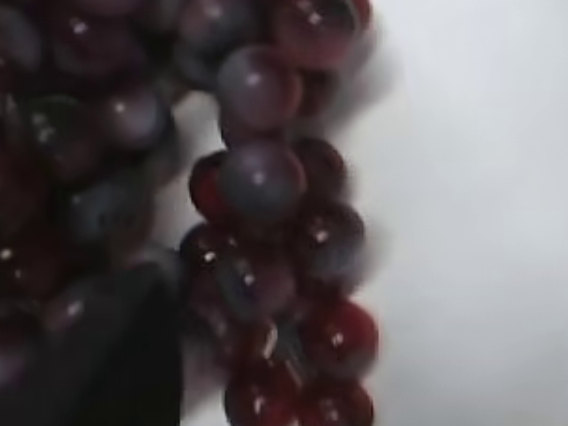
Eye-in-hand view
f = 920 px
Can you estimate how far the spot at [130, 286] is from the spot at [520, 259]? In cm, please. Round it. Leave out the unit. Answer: 10
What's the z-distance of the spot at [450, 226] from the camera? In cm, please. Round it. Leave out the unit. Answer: 19
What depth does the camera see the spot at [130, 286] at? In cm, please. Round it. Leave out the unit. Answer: 11
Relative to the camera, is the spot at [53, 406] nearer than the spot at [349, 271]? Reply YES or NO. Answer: YES
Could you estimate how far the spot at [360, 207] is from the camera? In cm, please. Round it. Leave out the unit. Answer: 20
